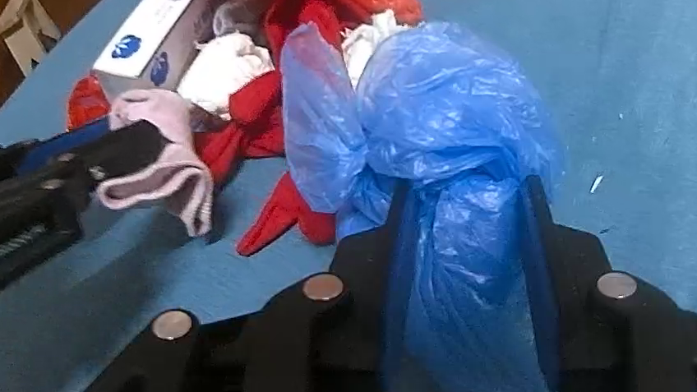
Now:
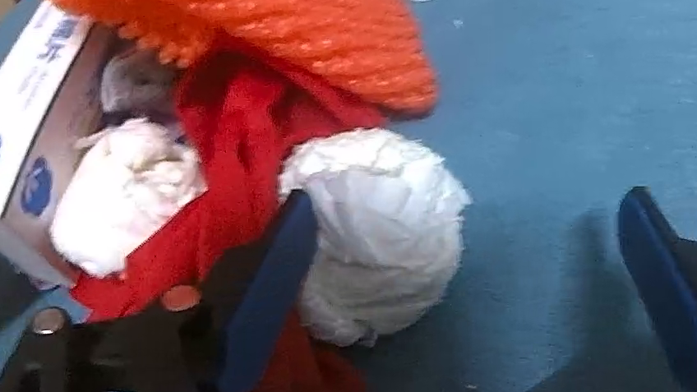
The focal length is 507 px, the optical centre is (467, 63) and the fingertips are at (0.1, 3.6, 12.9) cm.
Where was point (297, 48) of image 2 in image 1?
out of view
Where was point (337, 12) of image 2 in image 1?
out of view
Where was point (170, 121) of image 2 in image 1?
[255, 37]
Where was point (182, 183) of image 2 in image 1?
[264, 62]
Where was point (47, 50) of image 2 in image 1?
out of view
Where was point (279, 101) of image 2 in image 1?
[333, 15]
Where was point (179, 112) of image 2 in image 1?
[265, 27]
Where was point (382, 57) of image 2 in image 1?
out of view
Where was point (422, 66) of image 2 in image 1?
out of view
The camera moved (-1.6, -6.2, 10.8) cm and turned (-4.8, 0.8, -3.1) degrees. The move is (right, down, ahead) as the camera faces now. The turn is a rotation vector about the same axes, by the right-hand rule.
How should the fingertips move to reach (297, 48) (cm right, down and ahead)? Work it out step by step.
Same point in image 1: out of view, so can't triangulate
Estimated depth ~ 13.4 cm
Right of the camera ~ -4.7 cm
Down from the camera ~ -0.4 cm
Offset = (right, down, depth) - fingertips = (-4.7, -0.4, 13.4) - (0.1, 3.6, 12.9) = (-4.8, -4.0, 0.5) cm
Between the fingers? no
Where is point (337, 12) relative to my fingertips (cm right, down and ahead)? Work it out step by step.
Same point in image 1: out of view, so can't triangulate
Estimated depth ~ 14.8 cm
Right of the camera = (x - centre x) * depth / focal length = (337 - 467) * 14.8 / 507 = -3.8 cm
Down from the camera = (y - centre y) * depth / focal length = (12 - 63) * 14.8 / 507 = -1.5 cm
Offset = (right, down, depth) - fingertips = (-3.8, -1.5, 14.8) - (0.1, 3.6, 12.9) = (-3.9, -5.1, 1.9) cm
Between the fingers? no
